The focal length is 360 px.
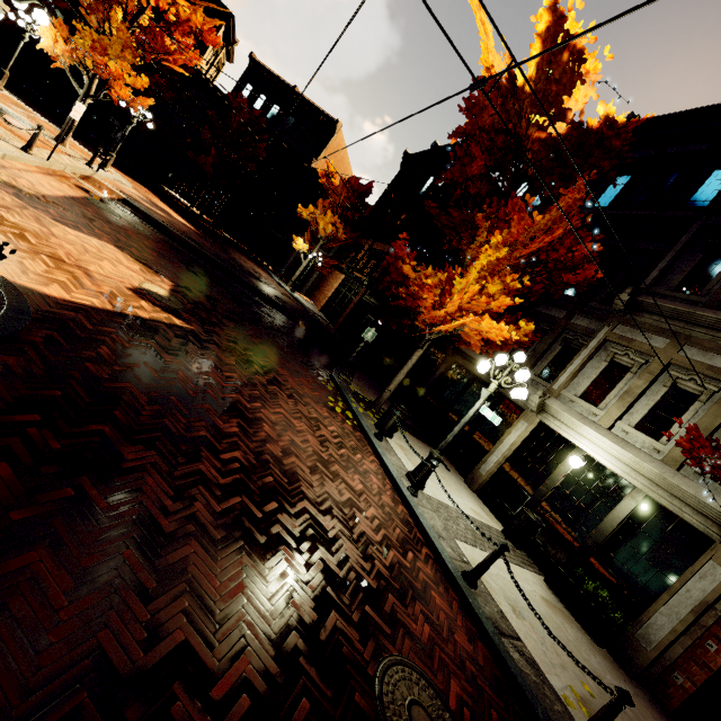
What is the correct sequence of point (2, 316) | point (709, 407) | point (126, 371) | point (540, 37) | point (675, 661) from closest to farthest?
1. point (2, 316)
2. point (126, 371)
3. point (675, 661)
4. point (540, 37)
5. point (709, 407)

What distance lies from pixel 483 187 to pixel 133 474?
33.3ft

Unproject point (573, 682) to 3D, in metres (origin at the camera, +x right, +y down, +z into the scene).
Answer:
(3.09, 4.65, 5.21)

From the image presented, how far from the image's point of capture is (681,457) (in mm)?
7789

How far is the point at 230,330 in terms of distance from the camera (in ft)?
30.1

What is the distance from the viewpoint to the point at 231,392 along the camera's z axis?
20.3 ft

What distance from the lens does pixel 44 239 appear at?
642 centimetres

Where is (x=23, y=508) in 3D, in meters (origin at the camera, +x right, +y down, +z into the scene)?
(-2.32, 1.02, 2.48)

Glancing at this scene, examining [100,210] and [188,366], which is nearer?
[188,366]

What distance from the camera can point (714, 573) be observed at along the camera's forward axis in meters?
6.64

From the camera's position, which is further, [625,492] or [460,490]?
[460,490]

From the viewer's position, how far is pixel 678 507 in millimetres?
7371

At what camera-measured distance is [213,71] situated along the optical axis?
3862cm

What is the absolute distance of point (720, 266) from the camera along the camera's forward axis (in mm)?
9297

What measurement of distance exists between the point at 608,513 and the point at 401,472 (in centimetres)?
496

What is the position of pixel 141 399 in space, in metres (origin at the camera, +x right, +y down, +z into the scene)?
(-2.65, 0.47, 4.37)

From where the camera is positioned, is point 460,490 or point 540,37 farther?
point 460,490

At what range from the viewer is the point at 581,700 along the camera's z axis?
4934 millimetres

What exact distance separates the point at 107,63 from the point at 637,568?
23164 mm

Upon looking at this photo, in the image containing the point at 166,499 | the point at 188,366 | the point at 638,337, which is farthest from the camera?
the point at 638,337

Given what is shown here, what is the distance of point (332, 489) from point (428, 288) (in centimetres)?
528

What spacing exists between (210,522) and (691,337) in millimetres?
11110

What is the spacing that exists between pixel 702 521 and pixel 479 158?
9470 mm
